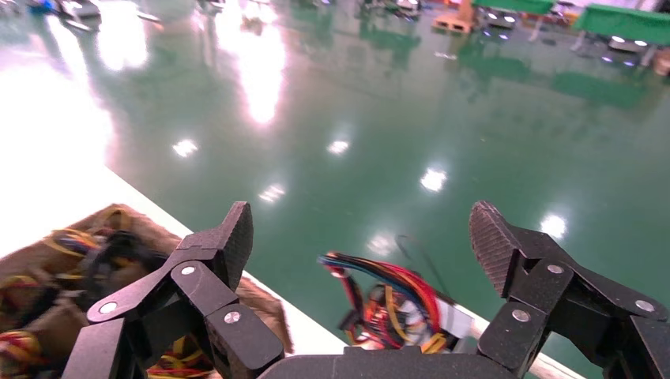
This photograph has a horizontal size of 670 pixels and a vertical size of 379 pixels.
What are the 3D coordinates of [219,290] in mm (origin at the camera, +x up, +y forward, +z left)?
(-26, 91, 31)

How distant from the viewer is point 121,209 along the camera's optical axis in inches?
16.42

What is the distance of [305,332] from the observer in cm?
60.8

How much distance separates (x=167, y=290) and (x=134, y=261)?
0.330m

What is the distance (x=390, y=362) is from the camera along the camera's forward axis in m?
0.066

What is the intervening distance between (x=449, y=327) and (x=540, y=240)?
360 millimetres

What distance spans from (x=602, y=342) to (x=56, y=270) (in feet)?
1.475

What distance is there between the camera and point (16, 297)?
0.335 metres

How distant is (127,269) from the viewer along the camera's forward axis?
14.41 inches

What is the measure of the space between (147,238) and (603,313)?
1.377 ft

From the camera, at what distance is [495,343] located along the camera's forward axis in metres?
0.073

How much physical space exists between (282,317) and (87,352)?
277 millimetres

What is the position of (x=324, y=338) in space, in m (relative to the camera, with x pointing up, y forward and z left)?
(-0.255, 0.605, 0.023)

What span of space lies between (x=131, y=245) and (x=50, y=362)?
0.122 m

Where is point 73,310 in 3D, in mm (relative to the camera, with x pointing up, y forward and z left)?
(-109, 317, 246)

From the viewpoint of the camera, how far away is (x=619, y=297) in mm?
90

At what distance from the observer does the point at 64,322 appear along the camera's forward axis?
312 millimetres

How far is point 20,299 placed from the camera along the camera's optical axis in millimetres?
335

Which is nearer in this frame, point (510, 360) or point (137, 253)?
point (510, 360)
